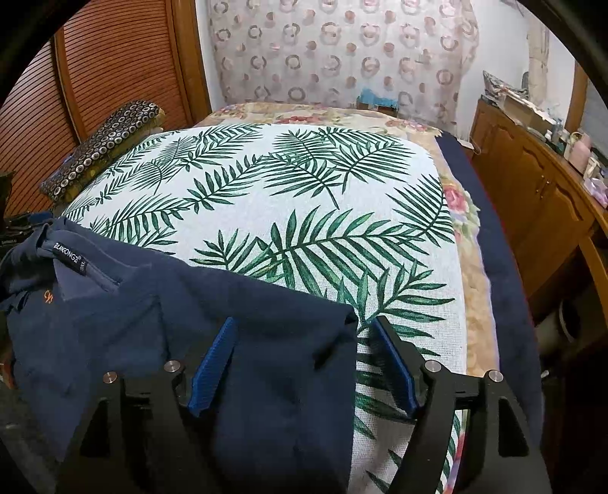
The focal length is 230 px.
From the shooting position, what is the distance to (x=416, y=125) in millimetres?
986

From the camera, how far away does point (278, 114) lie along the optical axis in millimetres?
1062

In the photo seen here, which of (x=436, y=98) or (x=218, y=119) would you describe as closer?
(x=218, y=119)

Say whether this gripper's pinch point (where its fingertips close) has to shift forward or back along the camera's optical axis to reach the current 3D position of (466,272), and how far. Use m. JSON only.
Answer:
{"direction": "forward", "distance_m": 0.273}

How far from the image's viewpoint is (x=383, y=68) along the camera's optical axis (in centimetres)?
128.9

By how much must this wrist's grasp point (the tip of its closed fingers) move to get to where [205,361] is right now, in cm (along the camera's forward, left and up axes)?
(-5.6, 3.5, 0.1)

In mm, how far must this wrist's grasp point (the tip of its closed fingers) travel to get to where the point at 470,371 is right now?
348

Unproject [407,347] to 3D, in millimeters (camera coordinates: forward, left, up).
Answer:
(82, -42, -35)

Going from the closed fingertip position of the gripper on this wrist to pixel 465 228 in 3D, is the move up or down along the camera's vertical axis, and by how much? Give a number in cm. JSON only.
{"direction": "up", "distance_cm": 11.4}

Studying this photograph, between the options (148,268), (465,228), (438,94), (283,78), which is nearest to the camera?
(148,268)

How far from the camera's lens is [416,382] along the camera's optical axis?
64 mm

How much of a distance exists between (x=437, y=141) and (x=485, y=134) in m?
0.946

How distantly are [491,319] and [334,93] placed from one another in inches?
75.48

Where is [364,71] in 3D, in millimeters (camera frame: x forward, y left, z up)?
(1356, -490, 1466)

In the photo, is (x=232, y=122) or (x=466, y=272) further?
(x=232, y=122)

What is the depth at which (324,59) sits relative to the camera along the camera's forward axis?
1.357m

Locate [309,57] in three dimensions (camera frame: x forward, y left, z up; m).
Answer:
(1.362, -0.062, 1.609)

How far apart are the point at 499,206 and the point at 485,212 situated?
952 millimetres

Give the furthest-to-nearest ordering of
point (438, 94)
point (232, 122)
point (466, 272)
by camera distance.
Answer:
point (438, 94), point (232, 122), point (466, 272)

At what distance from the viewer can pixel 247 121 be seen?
100.6 cm

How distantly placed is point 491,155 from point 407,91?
80.2 cm

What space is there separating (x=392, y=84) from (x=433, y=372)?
6.650 feet

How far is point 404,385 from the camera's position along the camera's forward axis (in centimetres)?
6.6

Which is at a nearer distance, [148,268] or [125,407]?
[125,407]

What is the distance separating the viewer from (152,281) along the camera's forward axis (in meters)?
0.119

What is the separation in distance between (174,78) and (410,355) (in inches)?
57.58

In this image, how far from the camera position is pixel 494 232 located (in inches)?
18.89
